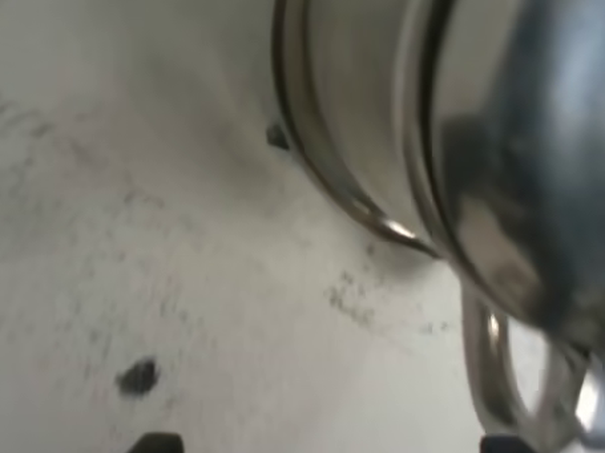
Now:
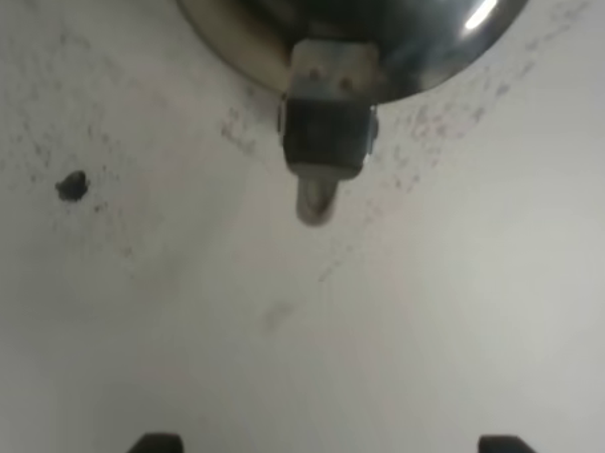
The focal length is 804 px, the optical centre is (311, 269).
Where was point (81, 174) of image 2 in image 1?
[150, 362]
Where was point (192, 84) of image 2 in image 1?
[295, 245]
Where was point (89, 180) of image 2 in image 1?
[160, 368]
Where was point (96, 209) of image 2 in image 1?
[168, 404]
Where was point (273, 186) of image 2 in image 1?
[395, 361]
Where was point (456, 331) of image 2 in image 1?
out of view
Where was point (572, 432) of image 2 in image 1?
out of view
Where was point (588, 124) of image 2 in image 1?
out of view
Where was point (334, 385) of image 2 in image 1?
out of view
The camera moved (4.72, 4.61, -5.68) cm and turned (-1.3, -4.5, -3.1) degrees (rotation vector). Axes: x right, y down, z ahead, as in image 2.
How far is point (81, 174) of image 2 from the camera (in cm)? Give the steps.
Same point in image 1: (150, 362)
Lens distortion: small
Corrected for the turn = (150, 362) rotated by (1.3, 4.5, 3.1) degrees = (211, 335)
Disparity in y = 335 - 174 = 161 px
Pixels from centre = 335 - 269 = 66 px
Depth = (focal length * move down - pixels from centre * move ahead) / disparity = (804 * 4.61 - 66 * (-5.68)) / 161 = (3706.44 - (-374.88)) / 161 = 4081.32 / 161 = 25.3 cm
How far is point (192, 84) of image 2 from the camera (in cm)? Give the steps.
Same point in image 1: (295, 245)
Lens distortion: small
Corrected for the turn = (295, 245) rotated by (1.3, 4.5, 3.1) degrees = (360, 228)
Disparity in x = 360 - 192 = 168 px
Pixels from centre = 360 - 311 = 49 px
Depth = (focal length * move right - pixels from centre * move ahead) / disparity = (804 * 4.72 - 49 * (-5.68)) / 168 = (3794.88 - (-278.32)) / 168 = 4073.2 / 168 = 24.2 cm
